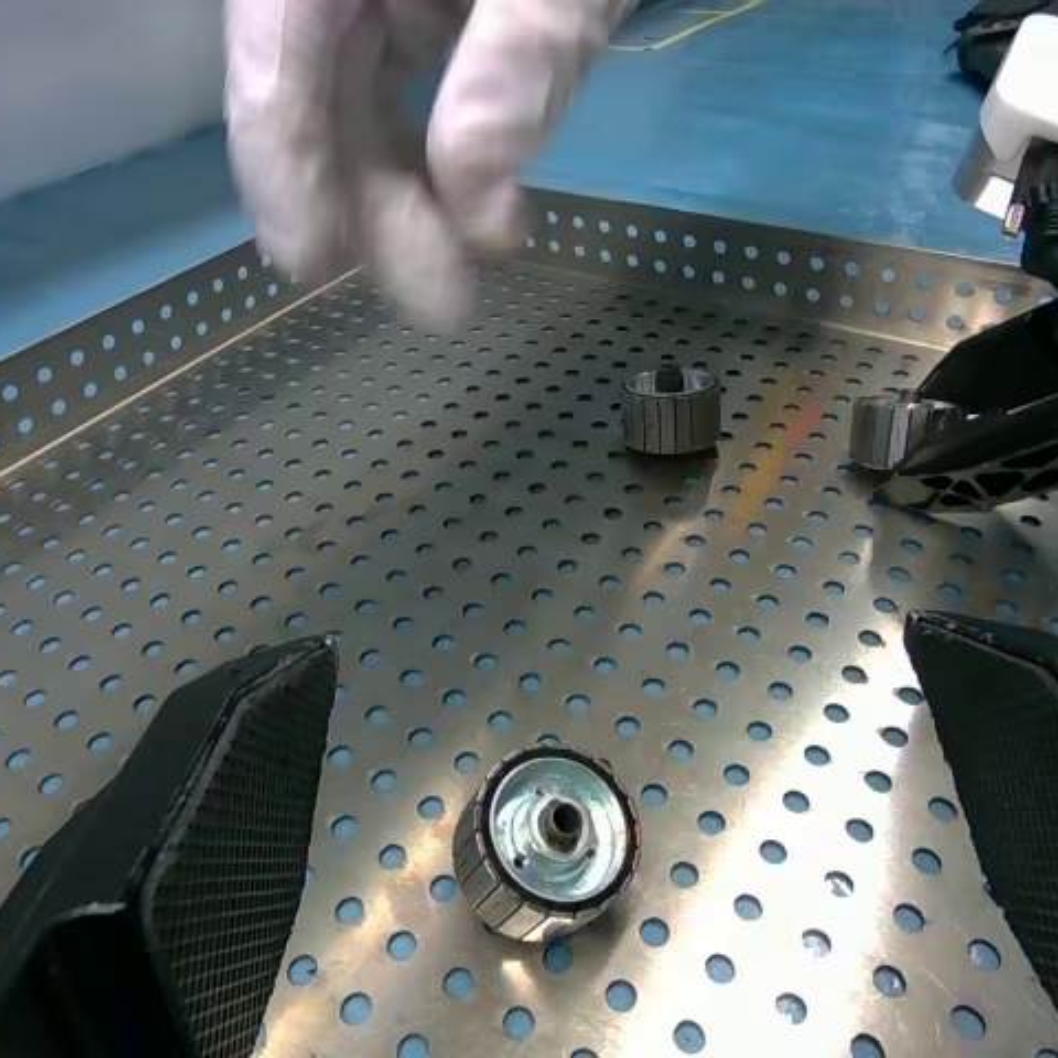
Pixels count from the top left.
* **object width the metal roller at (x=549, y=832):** 1.6in
